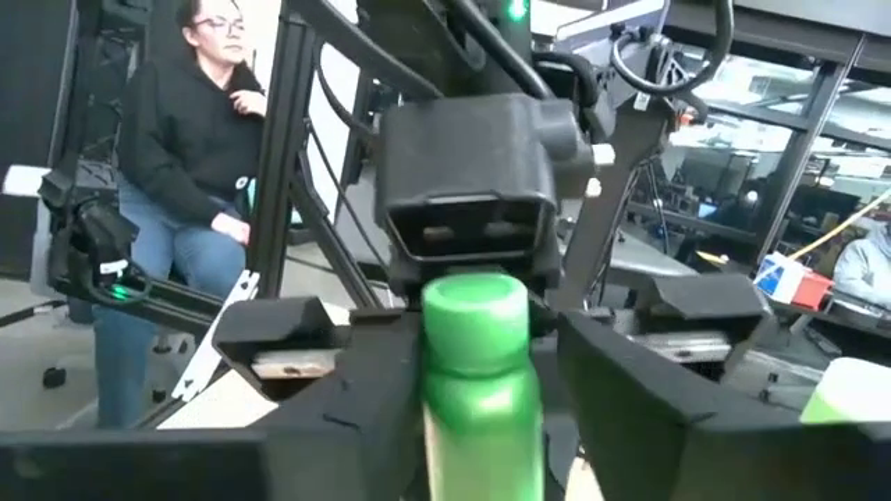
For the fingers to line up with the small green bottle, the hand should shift 0.2 in to the left.
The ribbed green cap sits 0.8 in from the gripper's fingertips.
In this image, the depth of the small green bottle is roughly 3.7 in.
